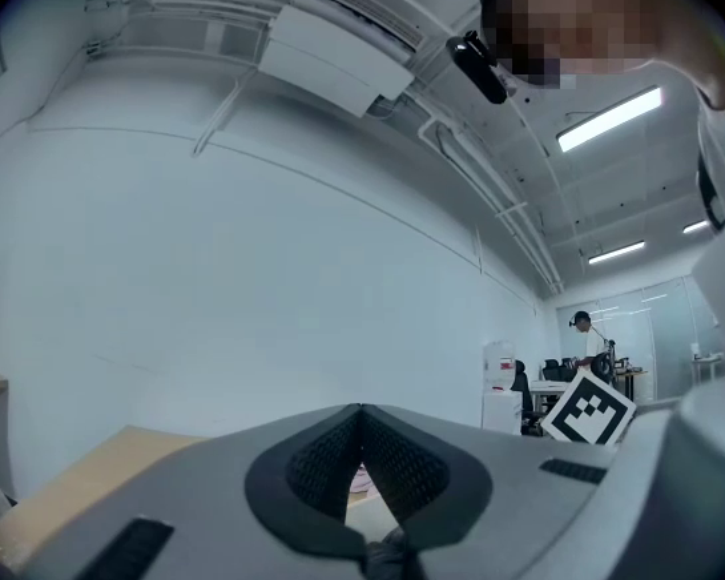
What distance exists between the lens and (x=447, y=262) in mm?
1767

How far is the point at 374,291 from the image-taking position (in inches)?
47.27

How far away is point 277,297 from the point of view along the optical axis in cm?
88.0

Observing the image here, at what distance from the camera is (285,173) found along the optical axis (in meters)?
1.072

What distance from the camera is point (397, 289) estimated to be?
1313 mm

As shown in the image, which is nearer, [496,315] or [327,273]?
[327,273]

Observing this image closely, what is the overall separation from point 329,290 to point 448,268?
4.012ft

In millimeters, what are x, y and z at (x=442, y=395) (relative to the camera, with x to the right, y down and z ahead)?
(594, 775, 1308)

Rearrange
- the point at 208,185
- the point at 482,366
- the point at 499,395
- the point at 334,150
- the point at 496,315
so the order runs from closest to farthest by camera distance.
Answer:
the point at 208,185 → the point at 334,150 → the point at 499,395 → the point at 482,366 → the point at 496,315

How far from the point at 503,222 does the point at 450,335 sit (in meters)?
1.801

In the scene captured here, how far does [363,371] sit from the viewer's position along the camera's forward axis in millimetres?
1015

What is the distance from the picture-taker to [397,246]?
142.8cm

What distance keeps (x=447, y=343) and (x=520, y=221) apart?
2.085 meters

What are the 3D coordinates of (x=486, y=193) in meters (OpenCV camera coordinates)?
(1.313, -1.049, 1.865)

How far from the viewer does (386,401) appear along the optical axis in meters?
1.038

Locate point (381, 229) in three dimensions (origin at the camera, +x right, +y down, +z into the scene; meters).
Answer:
(0.129, -0.424, 1.378)

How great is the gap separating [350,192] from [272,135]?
2.199 feet

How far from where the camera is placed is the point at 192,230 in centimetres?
73.1

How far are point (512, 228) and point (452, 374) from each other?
2149mm

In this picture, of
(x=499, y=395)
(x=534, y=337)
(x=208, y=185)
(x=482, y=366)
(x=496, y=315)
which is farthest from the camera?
(x=534, y=337)

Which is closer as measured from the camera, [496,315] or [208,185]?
[208,185]

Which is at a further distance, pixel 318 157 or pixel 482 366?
pixel 482 366

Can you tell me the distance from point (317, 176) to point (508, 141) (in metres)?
2.443
